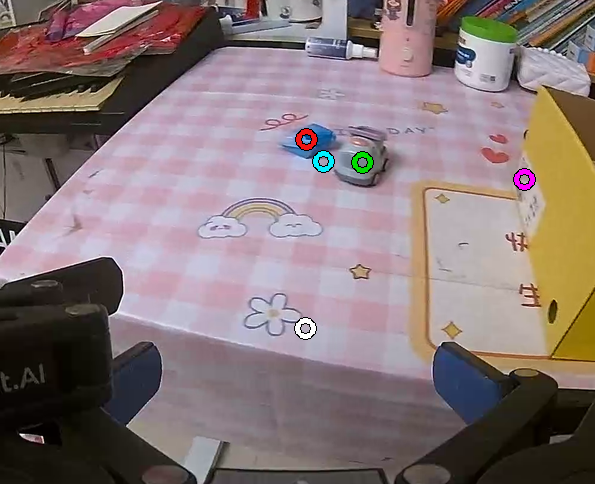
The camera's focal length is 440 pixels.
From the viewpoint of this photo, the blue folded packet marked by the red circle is 45.7 centimeters away.
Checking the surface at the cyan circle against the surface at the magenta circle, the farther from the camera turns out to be the surface at the cyan circle.
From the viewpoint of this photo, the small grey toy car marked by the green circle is 41.7 centimeters away.
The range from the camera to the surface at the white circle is 31.3 centimeters.
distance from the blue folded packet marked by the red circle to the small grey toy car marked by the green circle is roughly 7.3 centimeters
